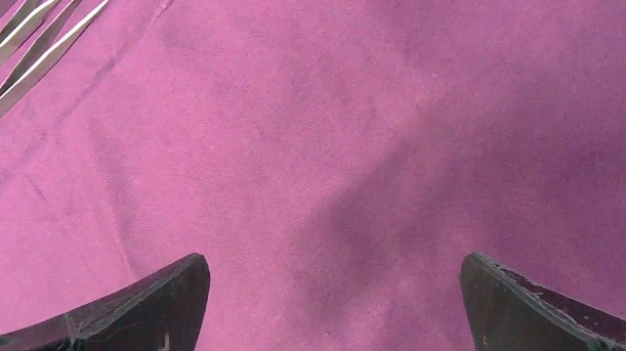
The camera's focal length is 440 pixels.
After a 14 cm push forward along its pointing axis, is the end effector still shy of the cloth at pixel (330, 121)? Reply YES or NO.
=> NO
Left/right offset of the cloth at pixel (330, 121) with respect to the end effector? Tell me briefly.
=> Measured left/right from the fingertips, the cloth at pixel (330, 121) sits 0.2 cm to the left.
